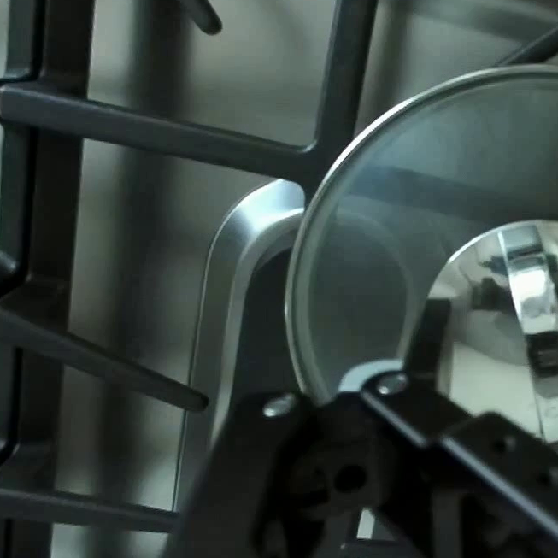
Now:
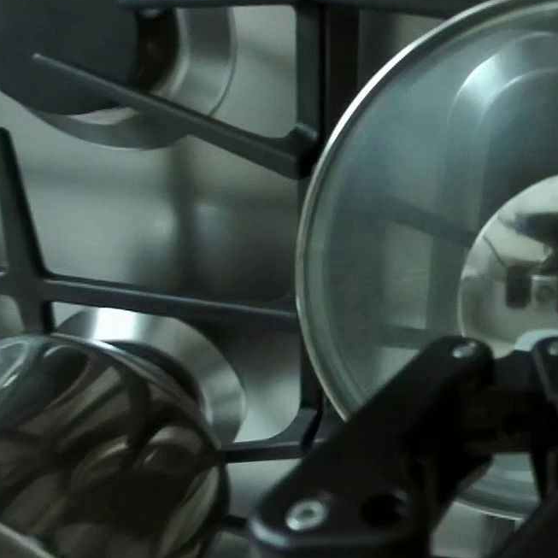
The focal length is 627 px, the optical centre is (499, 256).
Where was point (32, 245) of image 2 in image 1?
out of view
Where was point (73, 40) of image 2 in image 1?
out of view
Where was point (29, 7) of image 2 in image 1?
out of view
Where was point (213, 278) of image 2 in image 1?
out of view
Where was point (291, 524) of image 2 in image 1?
on the gripper
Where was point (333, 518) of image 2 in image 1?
on the gripper
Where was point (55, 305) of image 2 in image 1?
out of view
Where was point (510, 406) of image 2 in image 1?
on the gripper
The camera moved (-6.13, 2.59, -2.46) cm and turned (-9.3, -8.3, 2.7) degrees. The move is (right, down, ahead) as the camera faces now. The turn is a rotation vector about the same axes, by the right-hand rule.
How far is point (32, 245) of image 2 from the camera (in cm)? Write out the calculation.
Same point in image 1: out of view, so can't triangulate
Depth ~ 28.4 cm
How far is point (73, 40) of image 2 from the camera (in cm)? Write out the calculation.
Same point in image 1: out of view, so can't triangulate
Depth ~ 28.0 cm
